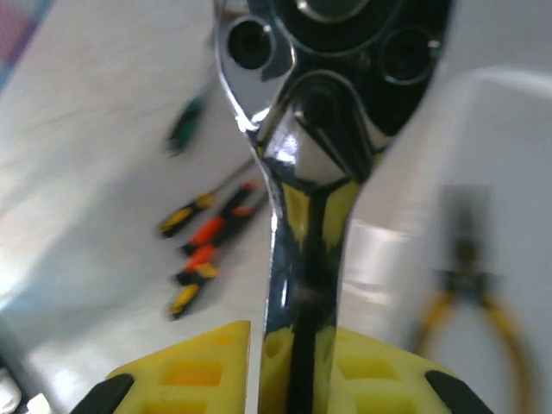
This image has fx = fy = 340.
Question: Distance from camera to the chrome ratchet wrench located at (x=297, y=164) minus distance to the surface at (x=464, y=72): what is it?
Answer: -217 millimetres

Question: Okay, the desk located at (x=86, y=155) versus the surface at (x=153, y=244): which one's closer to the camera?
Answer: The surface at (x=153, y=244)

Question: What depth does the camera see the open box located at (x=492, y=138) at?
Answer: 254 millimetres

